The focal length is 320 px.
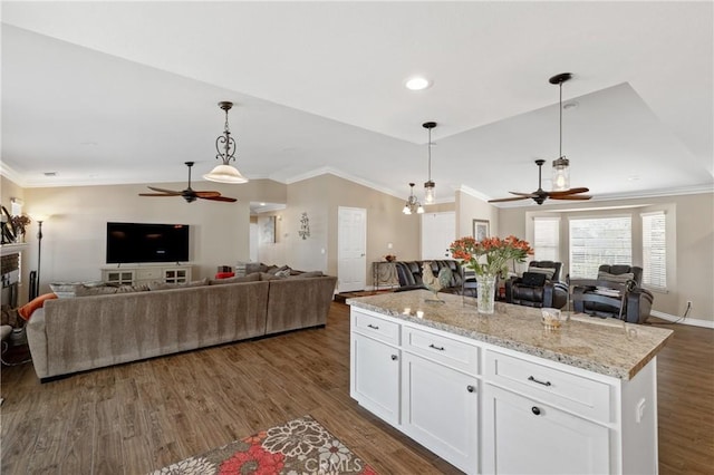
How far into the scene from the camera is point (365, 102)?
2508mm

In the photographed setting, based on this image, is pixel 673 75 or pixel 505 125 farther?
pixel 505 125

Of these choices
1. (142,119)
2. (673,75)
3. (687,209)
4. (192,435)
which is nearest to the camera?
(673,75)

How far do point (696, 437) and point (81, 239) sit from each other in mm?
9208

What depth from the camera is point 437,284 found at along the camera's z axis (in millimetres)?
2592

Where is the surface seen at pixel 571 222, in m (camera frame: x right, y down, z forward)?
(5.08, -0.36, 7.66)

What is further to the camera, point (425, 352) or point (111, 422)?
point (111, 422)

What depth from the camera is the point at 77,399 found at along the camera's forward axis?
284 cm

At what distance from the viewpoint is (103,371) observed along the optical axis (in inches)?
135

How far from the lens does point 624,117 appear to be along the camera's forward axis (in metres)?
3.67

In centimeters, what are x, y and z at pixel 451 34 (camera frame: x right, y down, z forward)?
(49, -105, 167)

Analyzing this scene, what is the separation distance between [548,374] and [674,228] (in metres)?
6.51

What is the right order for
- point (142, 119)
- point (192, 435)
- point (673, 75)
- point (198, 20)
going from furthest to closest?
1. point (142, 119)
2. point (192, 435)
3. point (673, 75)
4. point (198, 20)

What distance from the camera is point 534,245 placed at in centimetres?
807

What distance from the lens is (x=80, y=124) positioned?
3715 millimetres

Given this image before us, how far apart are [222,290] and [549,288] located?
17.3 feet

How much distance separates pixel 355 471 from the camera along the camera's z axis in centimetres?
202

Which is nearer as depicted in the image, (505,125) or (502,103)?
(502,103)

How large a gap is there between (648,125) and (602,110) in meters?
0.77

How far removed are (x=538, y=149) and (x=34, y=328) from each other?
6445mm

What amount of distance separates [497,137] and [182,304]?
4762mm

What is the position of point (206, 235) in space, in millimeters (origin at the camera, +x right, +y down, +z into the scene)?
(-3610, -40, 7789)

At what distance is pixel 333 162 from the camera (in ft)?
23.0
